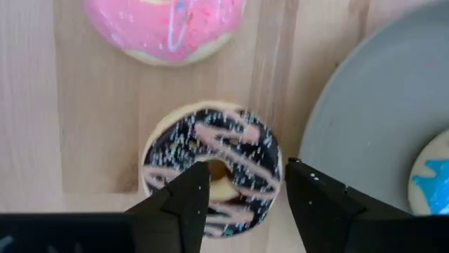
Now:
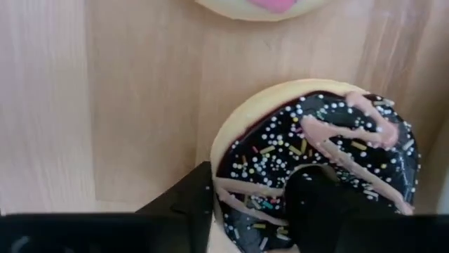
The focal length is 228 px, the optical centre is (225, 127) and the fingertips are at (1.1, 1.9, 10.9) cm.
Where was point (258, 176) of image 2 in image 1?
[169, 164]
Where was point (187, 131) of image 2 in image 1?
[131, 140]
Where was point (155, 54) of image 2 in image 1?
[105, 87]
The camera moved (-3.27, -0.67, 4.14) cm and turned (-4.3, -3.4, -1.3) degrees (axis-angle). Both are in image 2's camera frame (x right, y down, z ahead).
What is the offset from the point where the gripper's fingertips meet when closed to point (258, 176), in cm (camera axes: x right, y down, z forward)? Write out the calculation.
Same point in image 1: (169, 164)
Lens distortion: small
With the camera's turn undone = (169, 164) rotated by (4.3, 3.4, 1.3) degrees = (183, 145)
Disparity in x = 183 − 258 = -75 px
Pixels from centre = 183 − 225 = -42 px
Depth = (focal length × move right − pixels from centre × move ahead) ÷ disparity = (228 × (-3.27) − (-42) × 4.14) ÷ (-75) = (-745.56 − (-173.88)) ÷ (-75) = -571.68 ÷ (-75) = 7.6 cm
Right of the camera = (x − centre x) × depth ÷ focal length = (258 − 225) × 7.6 ÷ 228 = 1.1 cm
Down from the camera = (y − centre y) × depth ÷ focal length = (176 − 127) × 7.6 ÷ 228 = 1.6 cm
From the fingertips = (right, down, depth) − fingertips = (1.1, 1.6, 7.6) − (1.1, 1.9, 10.9) = (0.0, -0.3, -3.3) cm
Between the fingers? maybe
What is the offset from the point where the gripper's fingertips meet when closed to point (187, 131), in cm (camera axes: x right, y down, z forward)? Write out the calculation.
Same point in image 1: (131, 140)
Lens distortion: small
With the camera's turn undone = (131, 140) rotated by (4.3, 3.4, 1.3) degrees = (146, 121)
Disparity in x = 146 − 187 = -41 px
Pixels from centre = 146 − 225 = -79 px
Depth = (focal length × move right − pixels from centre × move ahead) ÷ disparity = (228 × (-3.27) − (-79) × 4.14) ÷ (-41) = (-745.56 − (-327.06)) ÷ (-41) = -418.5 ÷ (-41) = 10.2 cm
Right of the camera = (x − centre x) × depth ÷ focal length = (187 − 225) × 10.2 ÷ 228 = -1.7 cm
Down from the camera = (y − centre y) × depth ÷ focal length = (131 − 127) × 10.2 ÷ 228 = 0.2 cm
From the fingertips = (right, down, depth) − fingertips = (-1.7, 0.2, 10.2) − (1.1, 1.9, 10.9) = (-2.8, -1.7, -0.7) cm
Between the fingers? maybe
